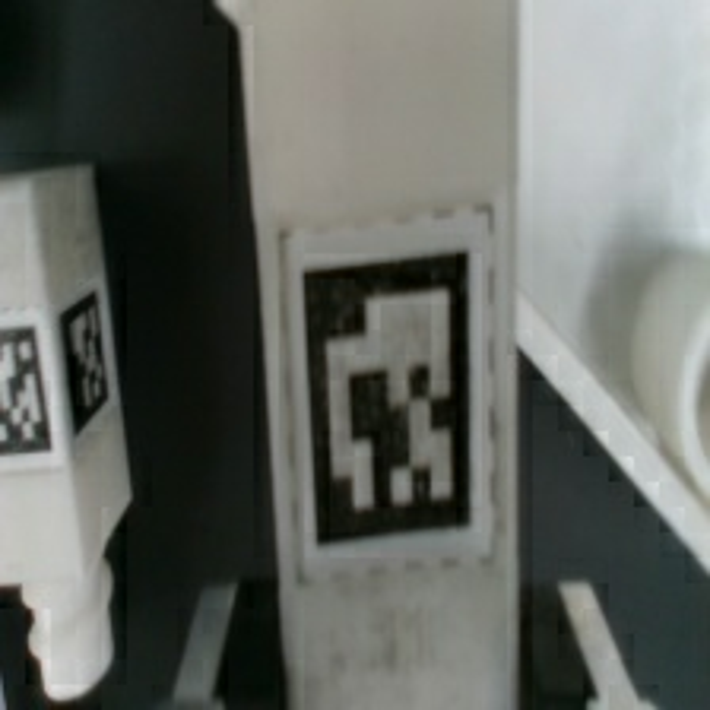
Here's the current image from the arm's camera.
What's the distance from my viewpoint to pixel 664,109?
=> 148 mm
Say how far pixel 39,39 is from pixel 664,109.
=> 186 mm
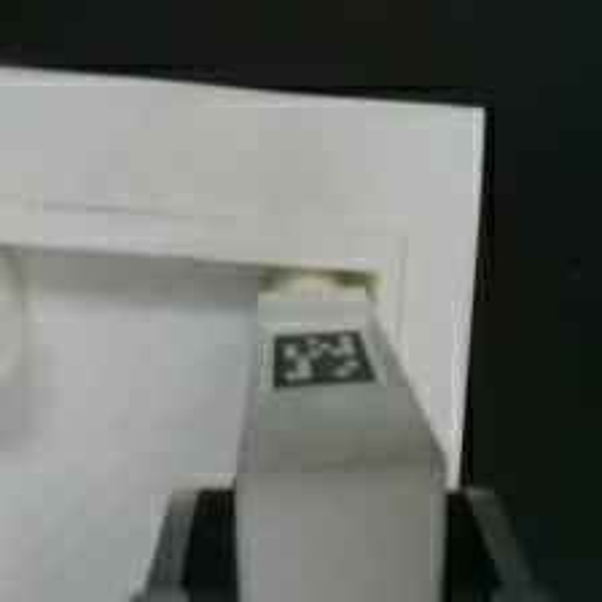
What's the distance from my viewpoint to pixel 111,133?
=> 113 mm
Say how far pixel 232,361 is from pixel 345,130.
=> 64 mm
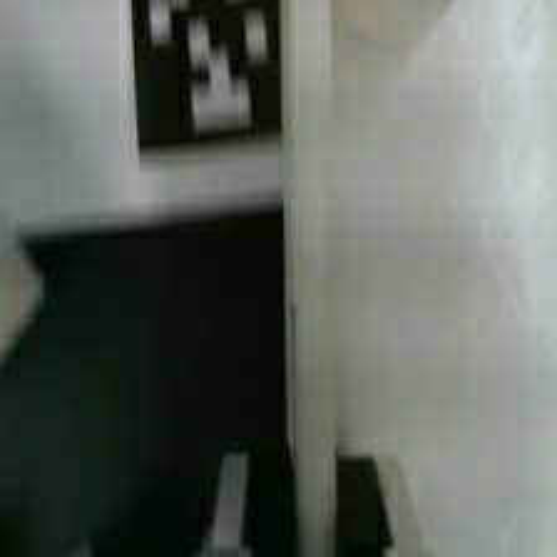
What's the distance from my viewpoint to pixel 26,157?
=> 129 mm
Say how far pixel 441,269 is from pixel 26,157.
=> 128 mm
